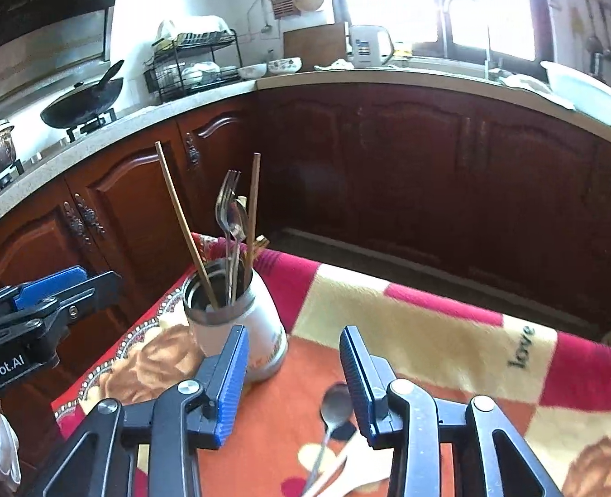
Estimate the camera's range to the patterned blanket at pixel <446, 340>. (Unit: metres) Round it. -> ~0.28 meters
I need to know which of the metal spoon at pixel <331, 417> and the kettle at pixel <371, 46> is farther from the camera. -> the kettle
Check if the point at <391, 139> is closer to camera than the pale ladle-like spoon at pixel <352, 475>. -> no
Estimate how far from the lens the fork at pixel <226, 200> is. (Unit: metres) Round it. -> ~0.28 meters
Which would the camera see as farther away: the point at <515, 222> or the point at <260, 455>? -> the point at <515, 222>
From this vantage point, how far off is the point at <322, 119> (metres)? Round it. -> ~0.93 meters
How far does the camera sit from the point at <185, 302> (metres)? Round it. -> ~0.25 meters
